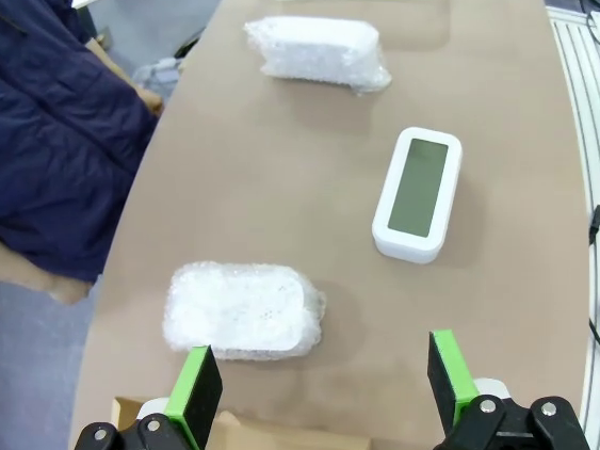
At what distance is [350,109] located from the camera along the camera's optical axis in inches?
19.10

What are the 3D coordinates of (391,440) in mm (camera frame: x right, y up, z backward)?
(88, -210, -330)

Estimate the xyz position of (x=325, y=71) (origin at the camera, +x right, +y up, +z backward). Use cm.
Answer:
(3.2, 20.1, -48.1)

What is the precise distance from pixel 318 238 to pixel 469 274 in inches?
6.65

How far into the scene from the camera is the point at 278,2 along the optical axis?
61.1cm

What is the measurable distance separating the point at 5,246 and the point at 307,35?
562mm

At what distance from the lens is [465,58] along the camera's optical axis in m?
0.477

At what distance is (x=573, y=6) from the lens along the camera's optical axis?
60.96 inches

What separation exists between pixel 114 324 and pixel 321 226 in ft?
0.963

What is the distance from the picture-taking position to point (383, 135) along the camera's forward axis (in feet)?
1.504

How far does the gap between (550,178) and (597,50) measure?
49.6cm

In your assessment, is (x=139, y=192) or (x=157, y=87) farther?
(x=157, y=87)

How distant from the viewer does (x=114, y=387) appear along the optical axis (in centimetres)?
41.9

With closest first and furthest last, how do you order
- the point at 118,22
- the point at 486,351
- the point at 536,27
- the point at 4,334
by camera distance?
the point at 486,351 → the point at 536,27 → the point at 4,334 → the point at 118,22

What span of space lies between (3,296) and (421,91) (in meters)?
2.455

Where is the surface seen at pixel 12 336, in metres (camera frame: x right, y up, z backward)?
(-1.649, -0.609, -1.708)

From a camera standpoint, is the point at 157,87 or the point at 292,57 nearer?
the point at 292,57

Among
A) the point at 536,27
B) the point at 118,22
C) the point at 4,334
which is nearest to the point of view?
the point at 536,27

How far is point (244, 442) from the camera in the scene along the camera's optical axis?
35.8cm

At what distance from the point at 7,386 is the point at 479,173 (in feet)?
7.890

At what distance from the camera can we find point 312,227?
1.426ft

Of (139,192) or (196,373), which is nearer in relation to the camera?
(196,373)

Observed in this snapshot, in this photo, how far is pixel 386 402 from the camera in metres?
0.346
